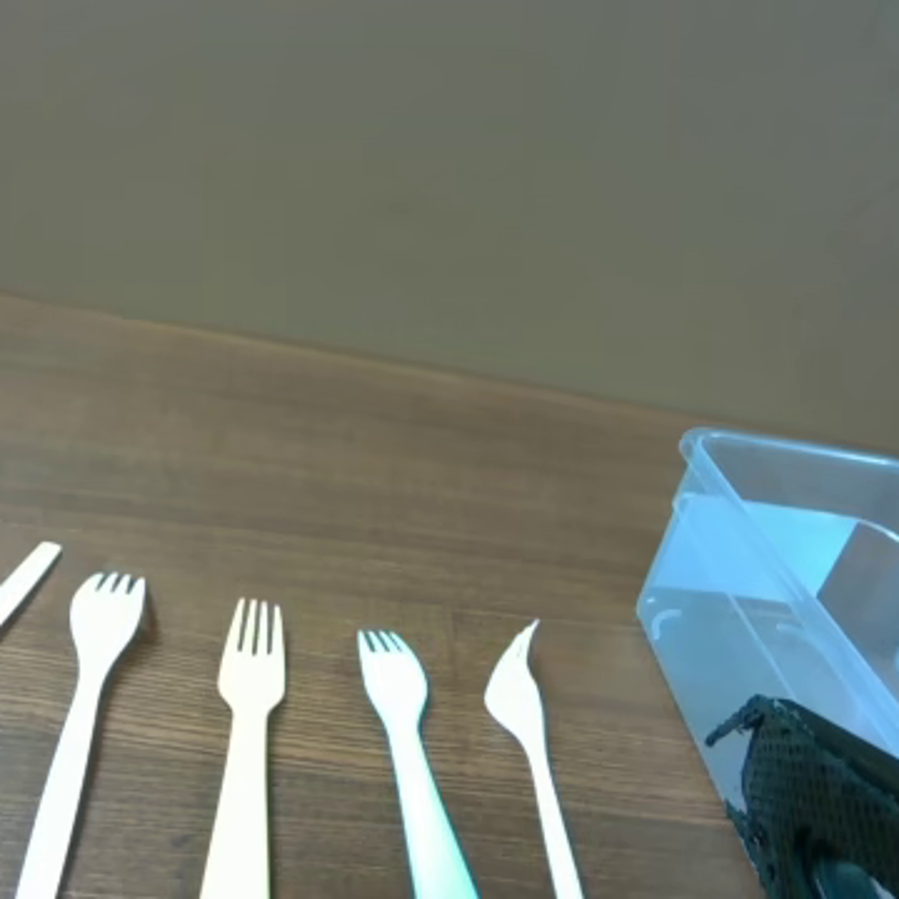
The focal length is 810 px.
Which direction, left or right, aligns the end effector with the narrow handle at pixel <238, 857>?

Left, as far as I can tell.

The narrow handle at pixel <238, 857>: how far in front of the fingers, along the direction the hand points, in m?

Still 0.104 m.

